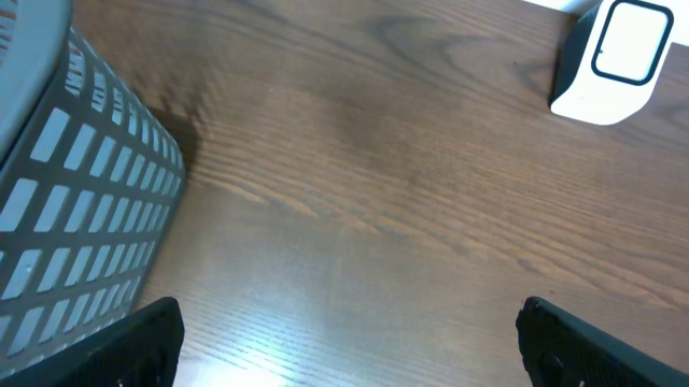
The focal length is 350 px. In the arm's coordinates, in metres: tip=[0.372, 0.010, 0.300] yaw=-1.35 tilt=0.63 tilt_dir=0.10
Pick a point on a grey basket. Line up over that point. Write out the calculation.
Grey basket: at (94, 175)
Going straight down, the gripper lands at: (321, 268)
Gap right in the picture ≈ -0.144 m
Gap up in the picture ≈ 0.063 m
Picture right, in the arm's axes = (cos(yaw), sin(yaw)) = (cos(-1.35), sin(-1.35)) = (0.219, -0.976)
Picture up, in the arm's axes = (-sin(yaw), cos(yaw)) = (0.976, 0.219)
Move = gap right · picture right + gap up · picture up = -0.144 · (0.219, -0.976) + 0.063 · (0.976, 0.219) = (0.030, 0.154) m
Target = tip + move = (0.372, 0.010) + (0.030, 0.154) = (0.402, 0.164) m
Distance to move = √(0.030² + 0.154²) = 0.157 m
Lined up before the move (within 0.02 m)? 0.157 ≥ 0.02, so no
